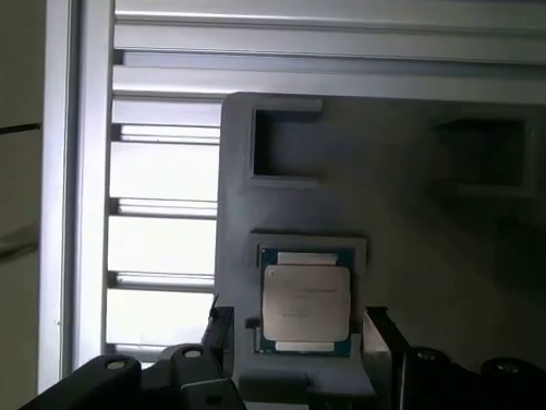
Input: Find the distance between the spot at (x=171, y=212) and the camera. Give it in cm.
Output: 23.0 cm
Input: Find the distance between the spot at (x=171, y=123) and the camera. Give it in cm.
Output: 22.6 cm
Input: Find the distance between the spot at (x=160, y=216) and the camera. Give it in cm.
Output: 22.9 cm
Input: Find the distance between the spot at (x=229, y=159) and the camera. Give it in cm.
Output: 22.0 cm
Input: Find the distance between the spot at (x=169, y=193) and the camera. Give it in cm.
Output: 22.8 cm
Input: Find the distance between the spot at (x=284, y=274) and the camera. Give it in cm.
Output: 20.9 cm
